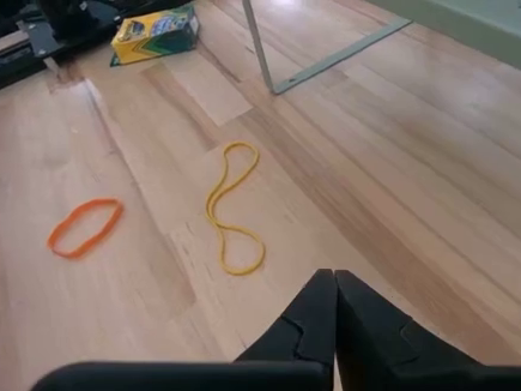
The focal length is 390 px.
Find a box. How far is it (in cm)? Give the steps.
Location: (159, 34)
Endpoints: (112, 44), (198, 24)
Size in pixels = sqrt((198 - 112)^2 + (44 - 24)^2) = 88 px
True size: about 11.1 cm
Depth = focal length * true size / size in pixels = 390 * 11.1 / 88 = 49.2 cm
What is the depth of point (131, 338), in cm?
26.0
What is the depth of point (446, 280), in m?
0.245
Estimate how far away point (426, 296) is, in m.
0.241
